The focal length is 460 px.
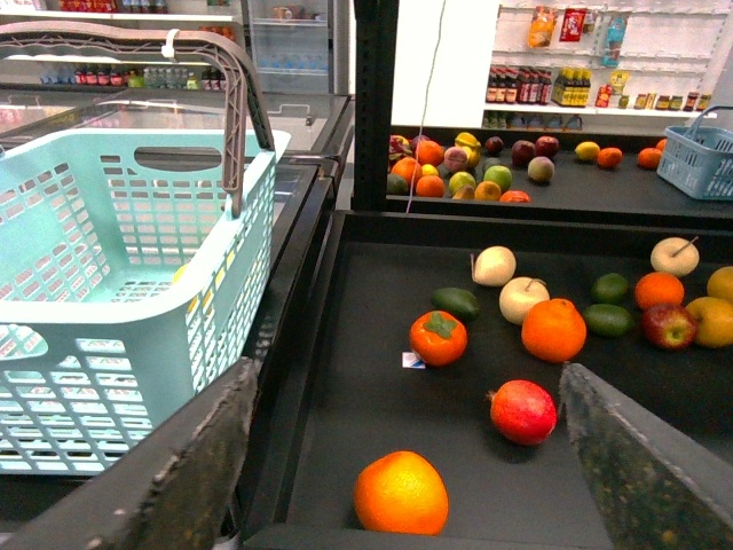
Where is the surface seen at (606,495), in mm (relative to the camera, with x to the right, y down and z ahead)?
(45, 40, 84)

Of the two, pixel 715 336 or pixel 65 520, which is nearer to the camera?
pixel 65 520

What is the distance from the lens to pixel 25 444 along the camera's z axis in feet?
1.031

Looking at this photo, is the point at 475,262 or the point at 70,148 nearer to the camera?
the point at 70,148

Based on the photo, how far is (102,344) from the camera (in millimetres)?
249

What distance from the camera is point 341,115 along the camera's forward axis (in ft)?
4.932

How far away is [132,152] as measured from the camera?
1.761 ft

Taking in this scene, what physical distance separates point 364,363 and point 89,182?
43.9 cm

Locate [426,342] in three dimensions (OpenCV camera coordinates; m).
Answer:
(0.091, 0.092, 0.677)

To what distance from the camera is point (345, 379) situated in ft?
2.194

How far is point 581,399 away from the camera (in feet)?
0.301

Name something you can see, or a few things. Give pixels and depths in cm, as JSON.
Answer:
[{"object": "red pomegranate", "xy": [523, 413], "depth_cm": 54.8}, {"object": "teal basket", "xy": [113, 288], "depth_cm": 57.0}]

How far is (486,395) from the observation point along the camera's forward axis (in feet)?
2.120

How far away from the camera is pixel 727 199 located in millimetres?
1363

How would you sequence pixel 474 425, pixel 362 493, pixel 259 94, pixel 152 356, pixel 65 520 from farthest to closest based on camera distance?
pixel 474 425
pixel 362 493
pixel 259 94
pixel 152 356
pixel 65 520

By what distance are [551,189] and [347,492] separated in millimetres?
1180

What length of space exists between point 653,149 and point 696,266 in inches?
31.80

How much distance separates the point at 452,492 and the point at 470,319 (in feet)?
1.046
